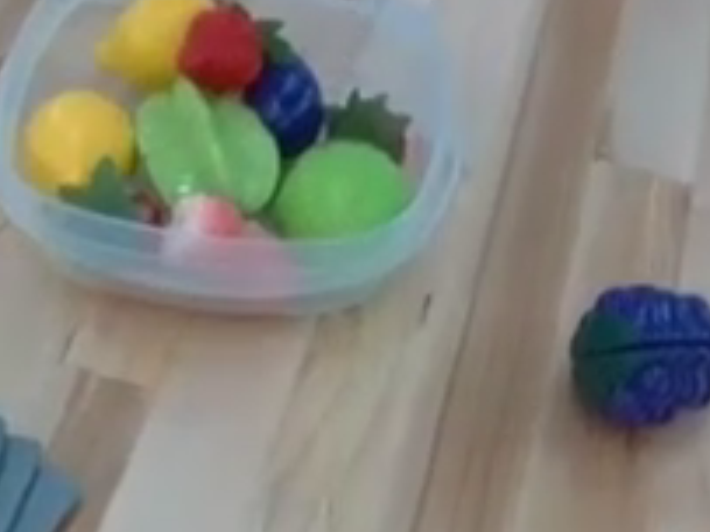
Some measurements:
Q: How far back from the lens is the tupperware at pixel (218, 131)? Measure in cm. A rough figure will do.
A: 43 cm.
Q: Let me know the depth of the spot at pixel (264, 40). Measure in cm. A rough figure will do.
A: 46 cm.
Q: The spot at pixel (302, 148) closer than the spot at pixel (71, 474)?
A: No.
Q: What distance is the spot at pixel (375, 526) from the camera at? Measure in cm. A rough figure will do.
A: 38 cm.
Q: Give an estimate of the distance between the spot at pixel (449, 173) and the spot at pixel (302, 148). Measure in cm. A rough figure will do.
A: 6 cm.
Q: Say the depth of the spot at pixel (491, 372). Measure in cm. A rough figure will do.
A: 42 cm.
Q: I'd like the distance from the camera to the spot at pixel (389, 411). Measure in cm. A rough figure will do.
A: 41 cm.
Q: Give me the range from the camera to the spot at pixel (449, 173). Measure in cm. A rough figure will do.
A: 44 cm.
